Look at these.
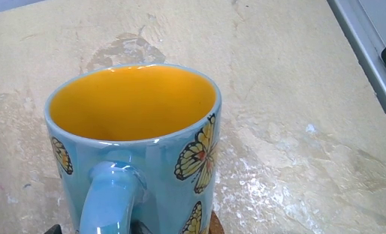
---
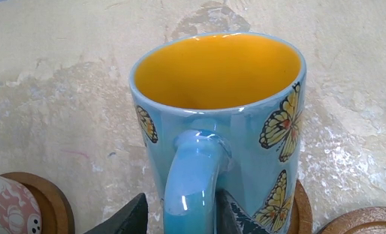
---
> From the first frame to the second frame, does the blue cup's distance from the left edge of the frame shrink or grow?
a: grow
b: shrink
a
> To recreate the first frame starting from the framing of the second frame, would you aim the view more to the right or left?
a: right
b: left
a
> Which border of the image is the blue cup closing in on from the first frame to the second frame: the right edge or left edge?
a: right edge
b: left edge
a
